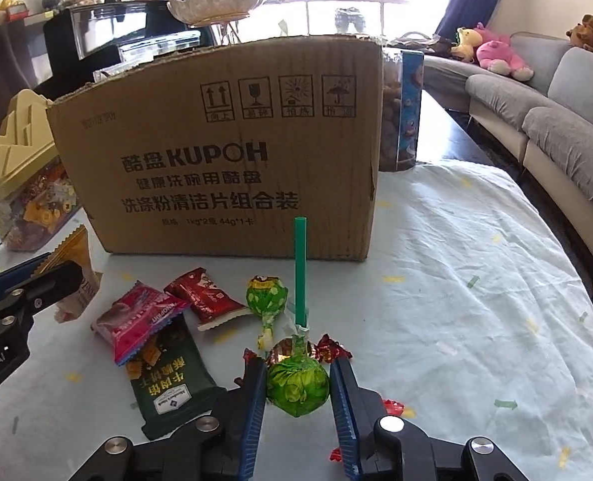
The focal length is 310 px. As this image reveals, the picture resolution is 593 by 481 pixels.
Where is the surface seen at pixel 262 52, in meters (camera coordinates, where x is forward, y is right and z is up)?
(0.131, -0.016, 0.093)

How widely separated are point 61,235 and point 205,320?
26.4 cm

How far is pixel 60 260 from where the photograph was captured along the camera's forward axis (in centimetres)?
14.1

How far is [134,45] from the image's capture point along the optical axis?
4.208 feet

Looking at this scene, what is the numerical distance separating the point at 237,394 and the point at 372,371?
0.092 meters

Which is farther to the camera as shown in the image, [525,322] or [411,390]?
[525,322]

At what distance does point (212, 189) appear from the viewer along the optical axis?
189 millimetres

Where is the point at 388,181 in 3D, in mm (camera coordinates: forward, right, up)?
(307, 95, 63)

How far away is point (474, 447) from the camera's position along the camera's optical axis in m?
0.054

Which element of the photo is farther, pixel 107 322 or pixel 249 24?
pixel 249 24

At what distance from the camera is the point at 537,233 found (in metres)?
0.236

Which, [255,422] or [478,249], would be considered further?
[478,249]

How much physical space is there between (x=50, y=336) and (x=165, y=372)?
0.425 feet

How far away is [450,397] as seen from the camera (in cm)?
13.2

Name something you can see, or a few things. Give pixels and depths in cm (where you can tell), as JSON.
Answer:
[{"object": "tall clear container", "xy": [401, 109]}, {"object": "green lollipop", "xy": [297, 381], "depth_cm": 9.6}, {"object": "pink packet", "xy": [139, 321], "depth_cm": 15.1}, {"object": "pale cloth", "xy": [469, 288], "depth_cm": 19.0}, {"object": "red packet", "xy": [206, 298], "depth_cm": 17.7}, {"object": "dark green packet", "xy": [171, 383], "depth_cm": 13.9}]

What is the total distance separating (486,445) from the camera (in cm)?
5.4

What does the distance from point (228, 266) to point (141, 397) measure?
114 mm

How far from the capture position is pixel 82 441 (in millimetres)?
118
